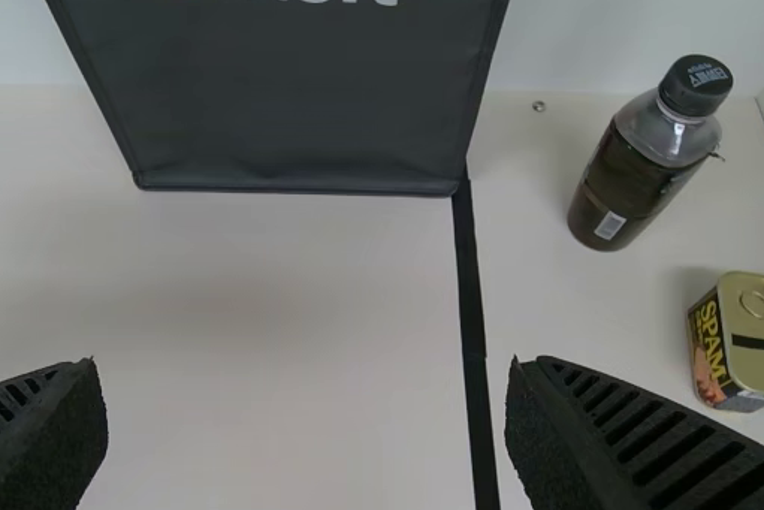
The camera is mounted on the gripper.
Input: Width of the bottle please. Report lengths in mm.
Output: 71 millimeters
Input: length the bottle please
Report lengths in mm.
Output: 164 millimeters
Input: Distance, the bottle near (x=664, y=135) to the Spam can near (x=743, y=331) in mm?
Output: 158 millimeters
